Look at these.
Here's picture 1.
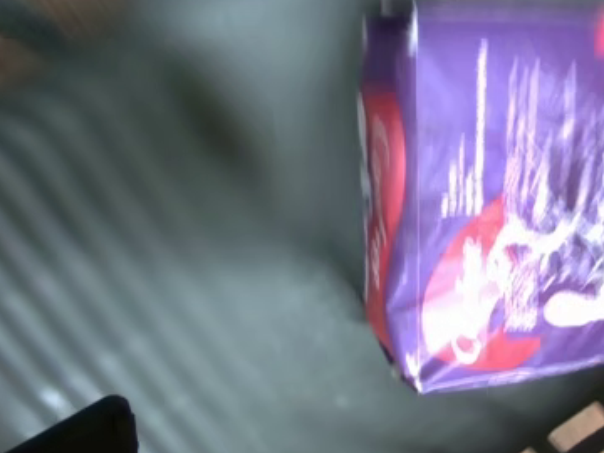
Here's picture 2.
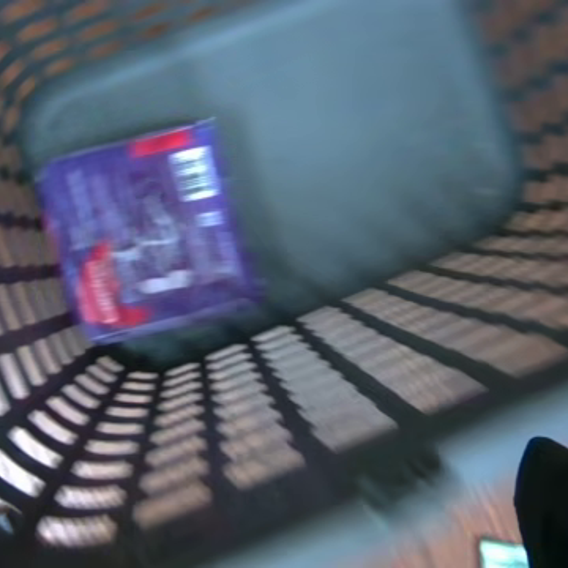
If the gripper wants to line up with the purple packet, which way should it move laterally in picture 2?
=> left
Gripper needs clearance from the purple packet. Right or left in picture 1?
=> left
